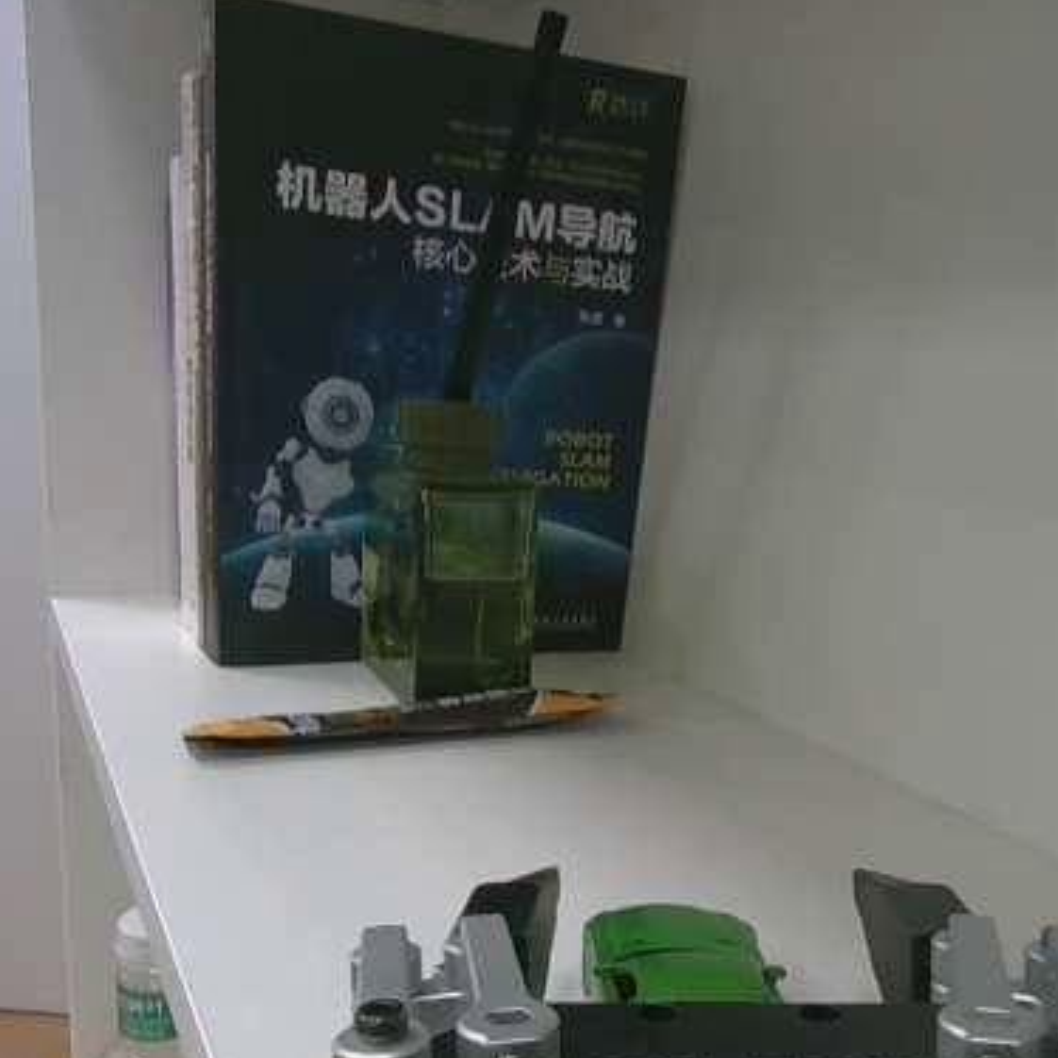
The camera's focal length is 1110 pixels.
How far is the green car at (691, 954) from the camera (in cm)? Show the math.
Actual span ≈ 3.6 cm
Edge pixels: (586, 954), (762, 954)
Apparent span = 762 − 586 = 176 px
Distance = focal length × actual span / apparent span = 1110 × 3.6 / 176 = 22.7 cm
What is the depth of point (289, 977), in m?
0.24
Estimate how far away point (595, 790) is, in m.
0.36
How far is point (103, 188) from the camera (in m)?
0.54
